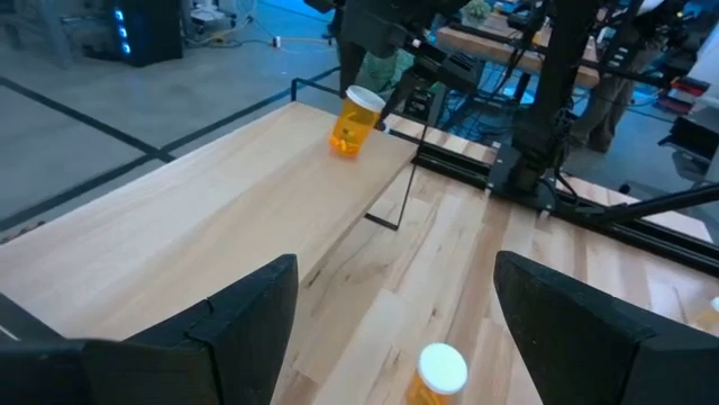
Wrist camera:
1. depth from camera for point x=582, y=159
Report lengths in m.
about 2.798 meters
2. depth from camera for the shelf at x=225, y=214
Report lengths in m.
about 0.319 meters
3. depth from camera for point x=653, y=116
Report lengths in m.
about 3.771 meters
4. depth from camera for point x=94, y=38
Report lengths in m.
about 2.880 meters
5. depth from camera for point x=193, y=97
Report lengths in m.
about 2.642 meters
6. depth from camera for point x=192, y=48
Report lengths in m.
about 3.412 meters
